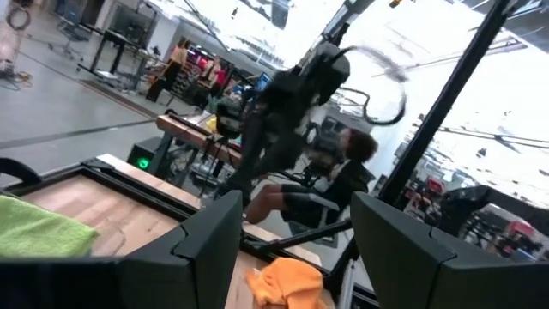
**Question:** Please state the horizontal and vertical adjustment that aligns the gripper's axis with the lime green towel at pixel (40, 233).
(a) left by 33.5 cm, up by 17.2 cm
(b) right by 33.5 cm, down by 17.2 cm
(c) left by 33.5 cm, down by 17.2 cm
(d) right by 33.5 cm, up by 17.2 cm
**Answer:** c

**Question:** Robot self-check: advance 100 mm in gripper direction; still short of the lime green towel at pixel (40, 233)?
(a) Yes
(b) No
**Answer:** a

